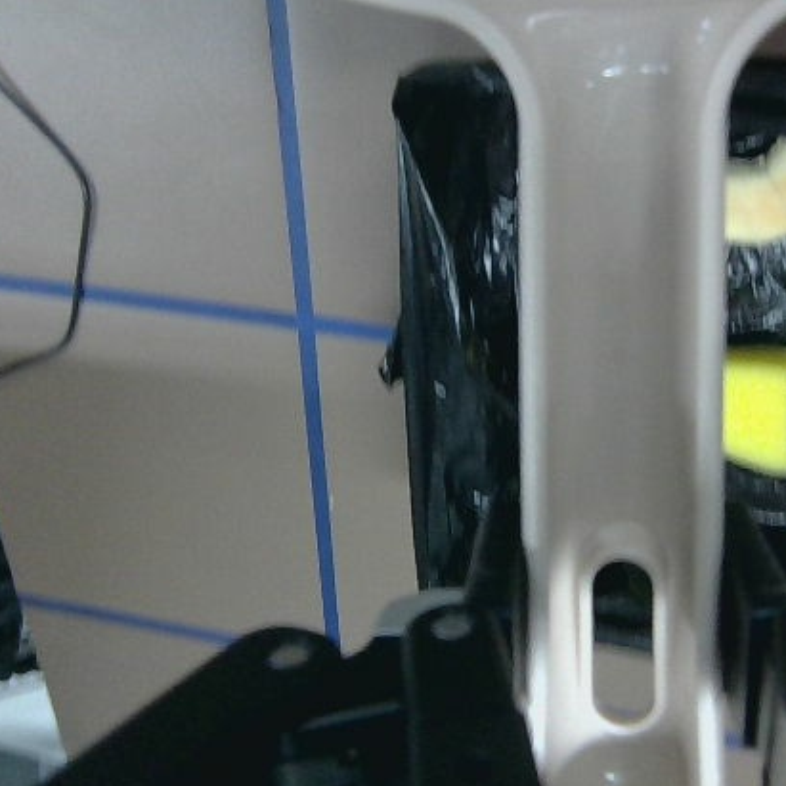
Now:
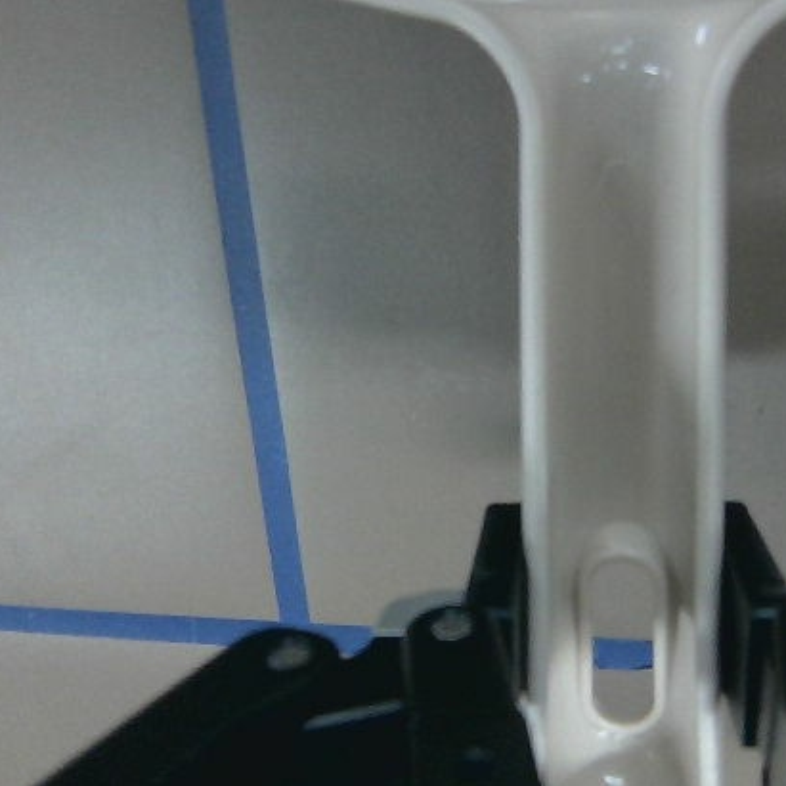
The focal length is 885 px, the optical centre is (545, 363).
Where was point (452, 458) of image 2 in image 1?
out of view
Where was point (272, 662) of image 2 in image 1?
on the gripper
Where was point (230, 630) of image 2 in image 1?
out of view
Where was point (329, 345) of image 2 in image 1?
out of view
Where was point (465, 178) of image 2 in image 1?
out of view
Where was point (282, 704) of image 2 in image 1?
on the gripper
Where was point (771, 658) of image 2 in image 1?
on the gripper
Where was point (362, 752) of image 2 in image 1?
on the gripper
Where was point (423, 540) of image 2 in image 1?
out of view
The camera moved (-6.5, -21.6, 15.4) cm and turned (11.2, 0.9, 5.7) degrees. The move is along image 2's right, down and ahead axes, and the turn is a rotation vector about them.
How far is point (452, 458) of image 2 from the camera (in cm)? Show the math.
In image 1: out of view, so can't triangulate
Estimated depth ≈ 24.6 cm
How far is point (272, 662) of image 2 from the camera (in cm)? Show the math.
In image 1: it moves with the camera, so can't triangulate
Estimated depth ≈ 10.0 cm
